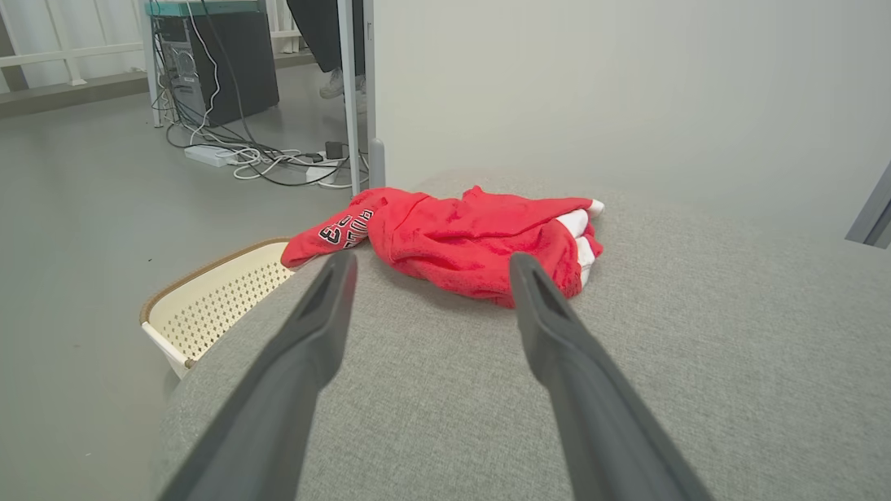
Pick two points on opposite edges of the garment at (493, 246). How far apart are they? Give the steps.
Real size ≈ 25.5 cm
Opposite edges: (314, 227), (597, 258)
Size in pixels = √((597 − 314)² + (258 − 227)²) = 285 px
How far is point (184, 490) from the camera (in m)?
0.053
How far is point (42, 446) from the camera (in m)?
0.562
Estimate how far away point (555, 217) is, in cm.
34.1
